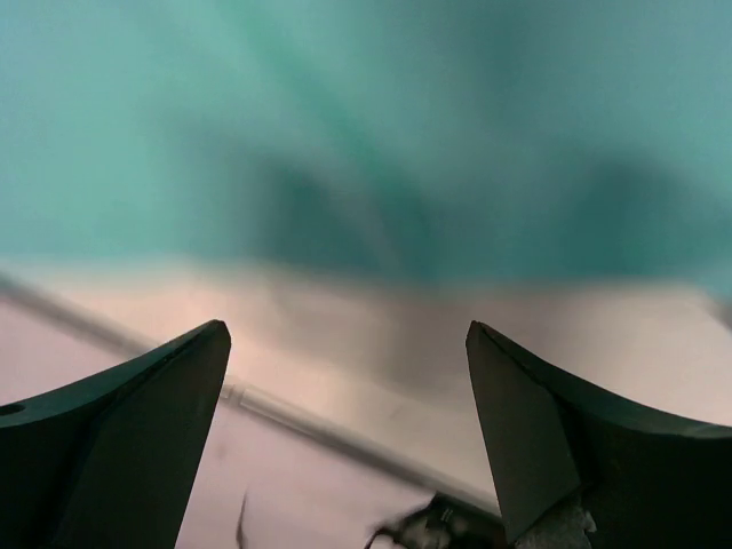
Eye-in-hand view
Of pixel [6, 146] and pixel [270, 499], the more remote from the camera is pixel [270, 499].
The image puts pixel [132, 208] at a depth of 0.167 meters.
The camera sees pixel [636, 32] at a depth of 0.090 meters.
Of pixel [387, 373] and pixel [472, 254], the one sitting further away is pixel [387, 373].
